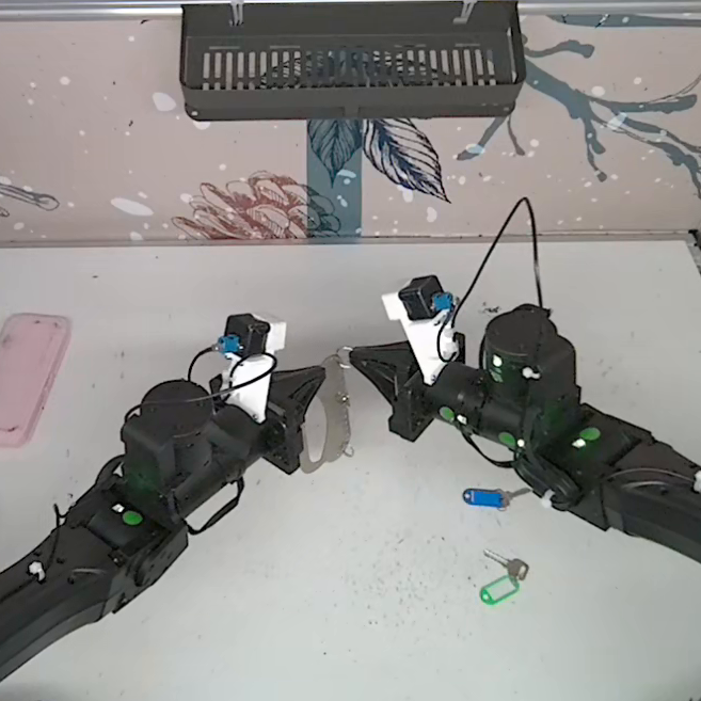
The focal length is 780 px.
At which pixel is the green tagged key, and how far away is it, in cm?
(499, 589), 88.3 cm
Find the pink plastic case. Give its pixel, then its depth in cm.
(5, 407), 103.0 cm
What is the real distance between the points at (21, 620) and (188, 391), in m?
0.200
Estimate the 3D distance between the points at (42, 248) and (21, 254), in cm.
3.7
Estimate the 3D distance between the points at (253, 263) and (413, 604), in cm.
60.4
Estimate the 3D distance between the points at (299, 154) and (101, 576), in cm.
76.3
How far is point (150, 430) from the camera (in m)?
0.591
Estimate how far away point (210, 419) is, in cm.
60.8
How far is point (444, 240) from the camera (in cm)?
128.8
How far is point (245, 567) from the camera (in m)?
0.906
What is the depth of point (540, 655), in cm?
83.5
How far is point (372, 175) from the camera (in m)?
1.215
